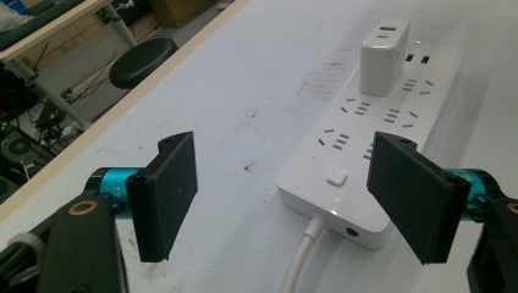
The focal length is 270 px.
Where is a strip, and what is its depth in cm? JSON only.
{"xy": [368, 122], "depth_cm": 22.3}
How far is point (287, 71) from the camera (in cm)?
35.3
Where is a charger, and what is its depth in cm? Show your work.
Location: (384, 57)
Endpoints: (374, 95), (388, 19)
Apparent size = √((388 − 374)² + (95 − 19)²) = 77 px
True size ≈ 6.4 cm
Distance from the camera = focal length × true size / apparent size = 270 × 6.4 / 77 = 22.4 cm
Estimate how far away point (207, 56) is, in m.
0.443
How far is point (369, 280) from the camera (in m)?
0.175
